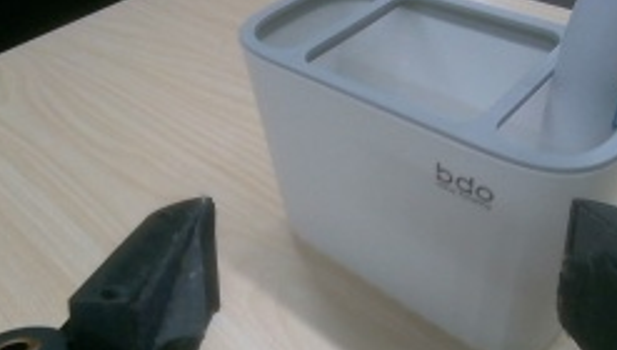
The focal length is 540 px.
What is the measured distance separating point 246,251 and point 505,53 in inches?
6.16

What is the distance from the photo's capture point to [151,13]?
49.9cm

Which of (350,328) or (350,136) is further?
(350,328)

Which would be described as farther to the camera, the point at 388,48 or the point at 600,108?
the point at 388,48

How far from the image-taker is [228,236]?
11.44 inches

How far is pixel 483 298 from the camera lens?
19.3cm

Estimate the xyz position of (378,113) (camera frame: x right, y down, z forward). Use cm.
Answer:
(2.2, -1.9, 17.3)

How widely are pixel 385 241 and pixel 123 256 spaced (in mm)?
151

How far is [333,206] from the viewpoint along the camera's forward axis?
9.11 inches

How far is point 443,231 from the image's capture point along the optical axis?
185 millimetres

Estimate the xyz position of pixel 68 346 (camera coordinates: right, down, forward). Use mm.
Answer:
(-29, 21, 67)

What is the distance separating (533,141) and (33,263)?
0.254 m

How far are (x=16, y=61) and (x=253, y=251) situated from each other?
1.004 feet

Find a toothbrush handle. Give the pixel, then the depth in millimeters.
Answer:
(613, 23), 146 millimeters

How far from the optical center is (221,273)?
272mm

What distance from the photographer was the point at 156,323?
0.071 m

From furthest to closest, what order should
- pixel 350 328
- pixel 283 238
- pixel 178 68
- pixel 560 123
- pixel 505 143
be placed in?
pixel 178 68 → pixel 283 238 → pixel 350 328 → pixel 560 123 → pixel 505 143

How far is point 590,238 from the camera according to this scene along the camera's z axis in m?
0.087
